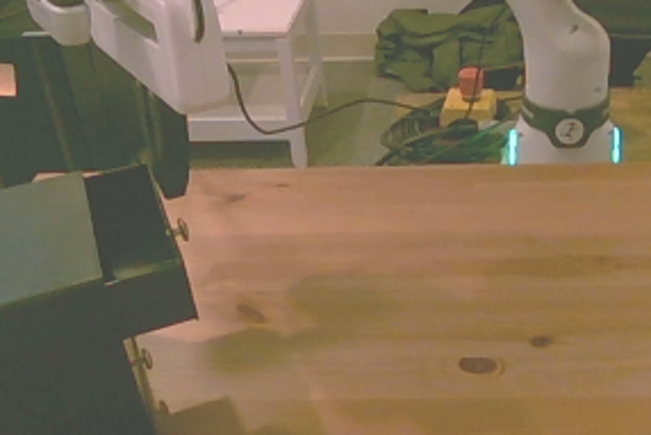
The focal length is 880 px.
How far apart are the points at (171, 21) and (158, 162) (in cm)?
15.1
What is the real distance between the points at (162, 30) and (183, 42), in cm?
1.4
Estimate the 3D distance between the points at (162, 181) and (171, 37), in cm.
15.8
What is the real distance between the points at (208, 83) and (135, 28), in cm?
7.7
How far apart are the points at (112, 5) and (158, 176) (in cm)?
12.8
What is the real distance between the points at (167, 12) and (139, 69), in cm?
8.4
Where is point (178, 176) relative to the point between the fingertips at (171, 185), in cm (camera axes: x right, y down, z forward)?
0.9, -0.6, -1.1
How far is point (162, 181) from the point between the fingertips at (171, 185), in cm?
1.7
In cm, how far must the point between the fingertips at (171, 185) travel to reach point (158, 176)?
1.7
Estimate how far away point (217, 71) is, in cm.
56.3
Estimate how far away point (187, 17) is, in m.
0.54
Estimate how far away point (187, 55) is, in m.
0.55
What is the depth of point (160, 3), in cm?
53.8
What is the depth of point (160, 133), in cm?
64.5
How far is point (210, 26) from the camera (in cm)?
55.3
